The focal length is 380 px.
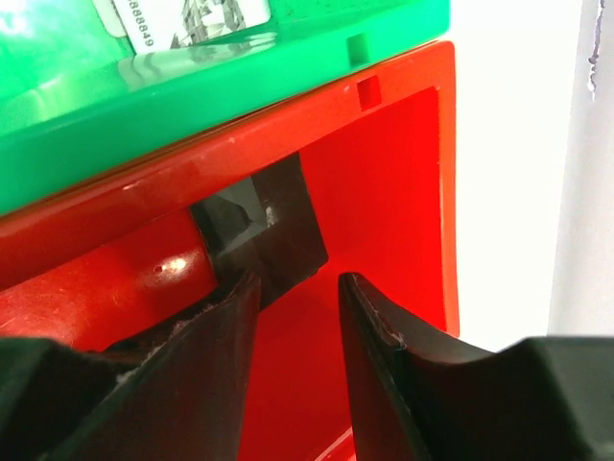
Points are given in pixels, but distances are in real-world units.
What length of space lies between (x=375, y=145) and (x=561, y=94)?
28.9 centimetres

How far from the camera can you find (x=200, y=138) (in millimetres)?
73

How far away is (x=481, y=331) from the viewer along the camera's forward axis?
370 mm

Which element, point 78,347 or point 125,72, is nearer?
point 125,72

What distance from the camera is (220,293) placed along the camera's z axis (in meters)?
0.109

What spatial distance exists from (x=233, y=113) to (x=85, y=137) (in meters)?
0.027

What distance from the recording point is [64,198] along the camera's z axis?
2.44 inches

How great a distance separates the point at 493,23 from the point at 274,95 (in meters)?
0.229

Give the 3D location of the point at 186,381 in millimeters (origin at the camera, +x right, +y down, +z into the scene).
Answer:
(-19, 25, 61)

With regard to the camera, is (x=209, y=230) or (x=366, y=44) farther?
(x=209, y=230)

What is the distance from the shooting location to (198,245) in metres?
0.159

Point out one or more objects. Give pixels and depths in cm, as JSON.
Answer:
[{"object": "black credit card", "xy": [264, 231], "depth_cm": 17.5}, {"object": "red bin", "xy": [393, 192], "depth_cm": 13.5}]

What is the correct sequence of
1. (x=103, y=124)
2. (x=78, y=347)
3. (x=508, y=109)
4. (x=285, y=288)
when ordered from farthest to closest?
(x=508, y=109), (x=285, y=288), (x=78, y=347), (x=103, y=124)

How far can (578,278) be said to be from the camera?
460mm

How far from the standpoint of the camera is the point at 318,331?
17.2 cm

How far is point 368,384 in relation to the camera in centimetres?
8.8

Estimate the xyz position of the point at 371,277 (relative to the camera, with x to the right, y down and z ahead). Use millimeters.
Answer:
(31, 23, 172)

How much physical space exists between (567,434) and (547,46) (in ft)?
1.125
